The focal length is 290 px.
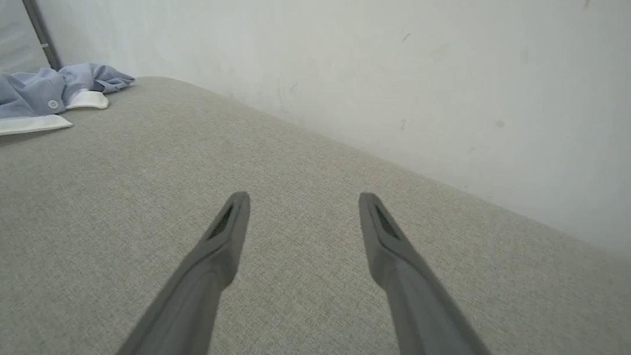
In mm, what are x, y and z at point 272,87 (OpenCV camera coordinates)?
(-90, -190, 595)

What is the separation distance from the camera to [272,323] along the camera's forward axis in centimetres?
18.4

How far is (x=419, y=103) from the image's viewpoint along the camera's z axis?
17.04 inches

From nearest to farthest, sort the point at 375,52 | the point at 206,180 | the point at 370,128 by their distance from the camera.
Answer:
the point at 206,180 → the point at 375,52 → the point at 370,128

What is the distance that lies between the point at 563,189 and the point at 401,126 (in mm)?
229

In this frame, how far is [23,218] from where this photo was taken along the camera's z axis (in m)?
0.233

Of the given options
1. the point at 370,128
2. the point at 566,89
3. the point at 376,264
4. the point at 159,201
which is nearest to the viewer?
the point at 376,264

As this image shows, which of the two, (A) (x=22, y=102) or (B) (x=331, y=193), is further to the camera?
(A) (x=22, y=102)

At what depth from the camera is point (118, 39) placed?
0.883 metres

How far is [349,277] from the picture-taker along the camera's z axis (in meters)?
0.216

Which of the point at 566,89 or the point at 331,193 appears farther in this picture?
the point at 566,89

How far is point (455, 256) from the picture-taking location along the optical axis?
246 mm

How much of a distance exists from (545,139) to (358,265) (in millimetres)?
313

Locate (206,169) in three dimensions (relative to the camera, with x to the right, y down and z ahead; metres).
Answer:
(-0.116, -0.009, 0.302)

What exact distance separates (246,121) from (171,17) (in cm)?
47.0

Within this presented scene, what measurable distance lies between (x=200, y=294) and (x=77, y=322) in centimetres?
17.2

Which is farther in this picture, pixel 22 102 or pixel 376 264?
pixel 22 102

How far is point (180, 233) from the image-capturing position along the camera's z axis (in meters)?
0.230

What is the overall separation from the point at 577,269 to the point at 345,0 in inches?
16.64

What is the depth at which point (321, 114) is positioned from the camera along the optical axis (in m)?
0.553

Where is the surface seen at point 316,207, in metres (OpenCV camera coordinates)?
(0.001, 0.028, 0.273)

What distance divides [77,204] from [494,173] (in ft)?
1.654

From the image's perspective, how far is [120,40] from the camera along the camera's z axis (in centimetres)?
87.7
